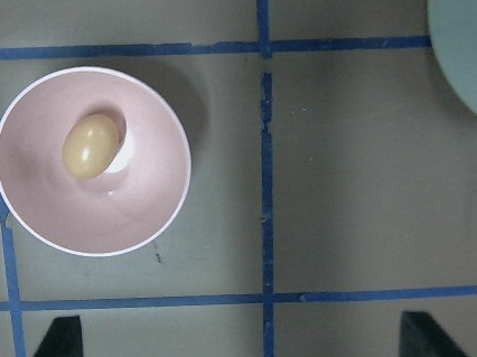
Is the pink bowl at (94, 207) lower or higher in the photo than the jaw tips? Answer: higher
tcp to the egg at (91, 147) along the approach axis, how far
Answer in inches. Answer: 10.3 inches
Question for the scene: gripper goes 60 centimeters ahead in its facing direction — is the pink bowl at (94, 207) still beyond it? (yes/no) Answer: no
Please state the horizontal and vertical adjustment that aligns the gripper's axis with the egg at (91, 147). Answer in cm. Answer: left: 10.0 centimeters / up: 2.4 centimeters
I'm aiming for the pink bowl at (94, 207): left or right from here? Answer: left
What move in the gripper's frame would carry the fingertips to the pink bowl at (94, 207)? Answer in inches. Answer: left: 4.1 inches / down: 1.3 inches / forward: 11.4 inches
